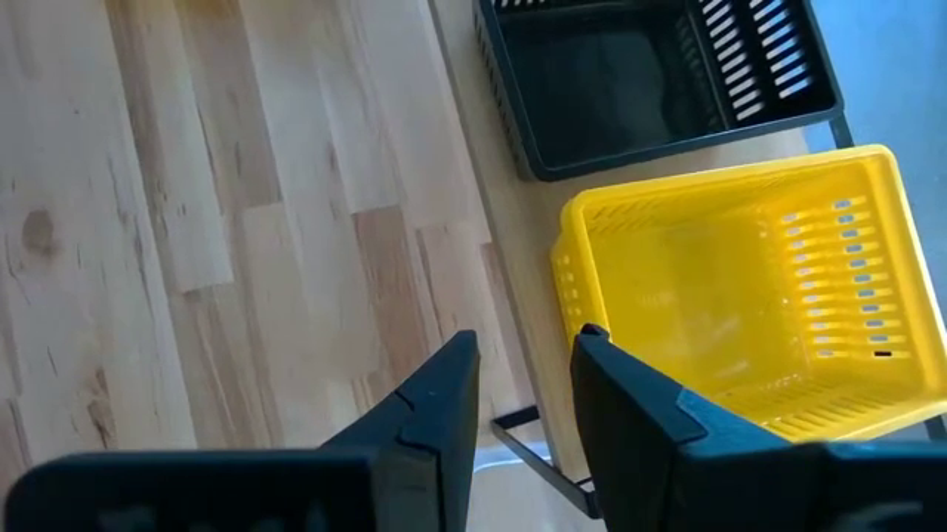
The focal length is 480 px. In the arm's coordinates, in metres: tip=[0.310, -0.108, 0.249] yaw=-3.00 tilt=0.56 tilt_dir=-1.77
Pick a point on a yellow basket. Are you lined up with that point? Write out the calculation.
Yellow basket: at (745, 268)
Spot straight below the gripper: (424, 349)
Error right in the image ≈ 0.149 m
Error up in the image ≈ 0.041 m
Image right, in the arm's axes = (cos(yaw), sin(yaw)) = (cos(-3.00), sin(-3.00)) = (-0.990, -0.141)
Image up, in the arm's axes = (-sin(yaw), cos(yaw)) = (0.141, -0.990)
Move = error right × image right + error up × image up = 0.149 × (-0.990, -0.141) + 0.041 × (0.141, -0.990) = (-0.142, -0.062) m
New position = tip + move = (0.310, -0.108) + (-0.142, -0.062) = (0.168, -0.170) m
Distance to move = √((-0.142)² + (-0.062)²) = 0.155 m
Lined up (within 0.02 m)? 0.155 ≥ 0.02, so no
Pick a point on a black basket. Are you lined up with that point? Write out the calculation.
Black basket: at (637, 80)
Spot straight below the gripper: (424, 349)
Error right in the image ≈ 0.098 m
Error up in the image ≈ 0.145 m
Image right, in the arm's axes = (cos(yaw), sin(yaw)) = (cos(-3.00), sin(-3.00)) = (-0.990, -0.141)
Image up, in the arm's axes = (-sin(yaw), cos(yaw)) = (0.141, -0.990)
Move = error right × image right + error up × image up = 0.098 × (-0.990, -0.141) + 0.145 × (0.141, -0.990) = (-0.077, -0.157) m
New position = tip + move = (0.310, -0.108) + (-0.077, -0.157) = (0.233, -0.265) m
Distance to move = √((-0.077)² + (-0.157)²) = 0.175 m
Lined up (within 0.02 m)? 0.175 ≥ 0.02, so no
